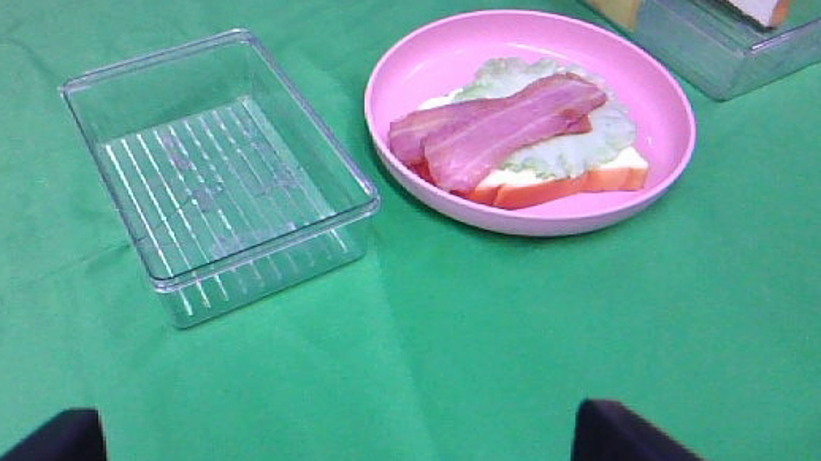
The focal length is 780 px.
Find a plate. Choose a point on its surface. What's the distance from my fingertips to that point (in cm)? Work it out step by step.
Where the fingertips would meet: at (335, 459), depth ~ 12.1 cm
Plate: at (439, 57), depth ~ 57.4 cm
Ahead = object depth - fingertip depth = 57.4 - 12.1 = 45.3 cm
Right of the fingertips ~ 7.6 cm
Down from the fingertips ~ -17.6 cm
Straight-line distance = sqrt(ahead**2 + right**2 + down**2) = sqrt(45.3**2 + 7.6**2 + (-17.6)**2) = 49.2 cm
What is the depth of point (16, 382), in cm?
41.3
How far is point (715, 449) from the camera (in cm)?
38.6
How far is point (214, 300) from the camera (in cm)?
43.2
